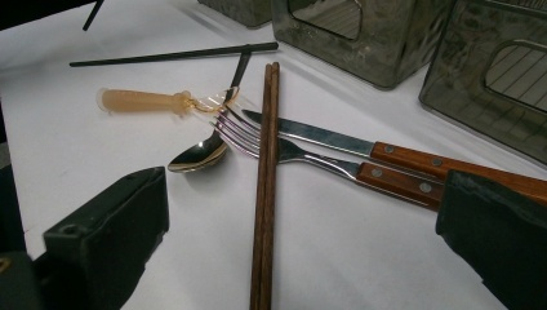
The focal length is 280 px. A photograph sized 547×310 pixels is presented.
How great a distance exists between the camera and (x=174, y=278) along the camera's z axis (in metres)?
0.146

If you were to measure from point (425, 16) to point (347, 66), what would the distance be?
66 mm

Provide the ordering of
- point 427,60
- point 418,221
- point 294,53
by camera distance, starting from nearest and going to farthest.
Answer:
point 418,221 < point 427,60 < point 294,53

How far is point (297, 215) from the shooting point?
162 mm

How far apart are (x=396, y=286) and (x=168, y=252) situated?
12.0 centimetres

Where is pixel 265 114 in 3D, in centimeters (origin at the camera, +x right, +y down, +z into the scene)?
(-0.6, -3.2, 21.3)

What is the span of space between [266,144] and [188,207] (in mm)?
65

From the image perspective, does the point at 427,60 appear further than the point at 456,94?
Yes

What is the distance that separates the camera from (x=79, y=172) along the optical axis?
0.207 metres

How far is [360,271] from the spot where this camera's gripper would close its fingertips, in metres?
0.065

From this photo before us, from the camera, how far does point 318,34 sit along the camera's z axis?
24.6 cm

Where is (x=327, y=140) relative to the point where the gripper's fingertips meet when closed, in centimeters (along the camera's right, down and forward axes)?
(2.8, -1.9, 8.0)

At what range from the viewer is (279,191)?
17.4cm

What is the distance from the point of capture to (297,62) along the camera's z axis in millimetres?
267

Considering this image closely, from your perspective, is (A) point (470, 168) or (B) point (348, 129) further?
(B) point (348, 129)

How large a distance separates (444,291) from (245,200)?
111 millimetres

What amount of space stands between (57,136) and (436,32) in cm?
32.4

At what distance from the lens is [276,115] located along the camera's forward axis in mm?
210

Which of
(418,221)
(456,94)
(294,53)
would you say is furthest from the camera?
(294,53)

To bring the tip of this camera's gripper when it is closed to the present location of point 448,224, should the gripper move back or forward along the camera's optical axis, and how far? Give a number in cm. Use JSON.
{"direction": "back", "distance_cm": 3.2}

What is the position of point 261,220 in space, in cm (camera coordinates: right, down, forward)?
(-0.6, 3.6, 15.9)

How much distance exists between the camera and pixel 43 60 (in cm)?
34.3

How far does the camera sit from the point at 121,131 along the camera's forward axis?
0.232m

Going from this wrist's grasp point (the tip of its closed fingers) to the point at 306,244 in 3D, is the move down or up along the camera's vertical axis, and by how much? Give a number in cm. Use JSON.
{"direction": "down", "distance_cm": 3.9}

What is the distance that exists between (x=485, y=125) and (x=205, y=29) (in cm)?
30.7

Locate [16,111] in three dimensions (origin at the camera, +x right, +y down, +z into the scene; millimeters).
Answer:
(-252, -44, 273)

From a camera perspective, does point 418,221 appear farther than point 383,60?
No
